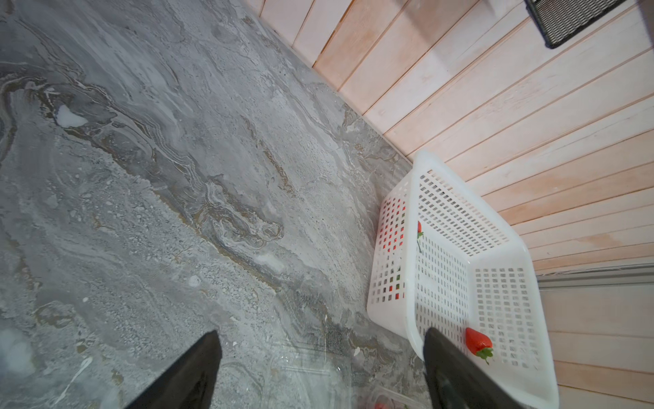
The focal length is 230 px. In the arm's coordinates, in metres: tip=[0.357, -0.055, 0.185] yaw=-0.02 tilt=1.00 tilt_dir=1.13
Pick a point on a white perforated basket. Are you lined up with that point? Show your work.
White perforated basket: pixel (441, 184)
Spot straight below the gripper: (227, 325)
Error right in the image ≈ 0.280 m
Error up in the image ≈ 0.187 m
Image right, in the arm's axes = (cos(yaw), sin(yaw)) = (cos(-0.02), sin(-0.02)) = (1.000, -0.020)
Image up, in the arm's axes = (-sin(yaw), cos(yaw)) = (0.020, 1.000)
Move = error right × image right + error up × image up = 0.280 × (1.000, -0.020) + 0.187 × (0.020, 1.000) = (0.284, 0.181) m
Target = tip + move = (0.357, -0.055) + (0.284, 0.181) = (0.641, 0.126) m
Distance to move = √(0.284² + 0.181²) = 0.337 m
Lined up (within 0.02 m)? 0.337 ≥ 0.02, so no
